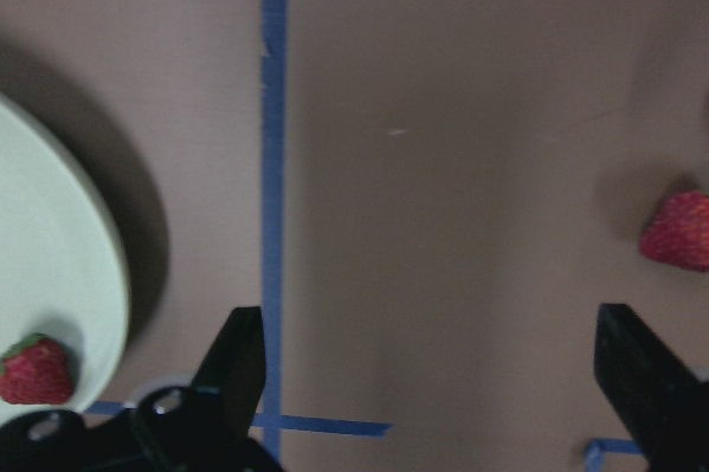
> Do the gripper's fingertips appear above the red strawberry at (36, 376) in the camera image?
yes
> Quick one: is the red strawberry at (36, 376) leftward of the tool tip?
yes
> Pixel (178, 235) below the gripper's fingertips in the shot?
no
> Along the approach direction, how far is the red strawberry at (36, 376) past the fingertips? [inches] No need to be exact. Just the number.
3
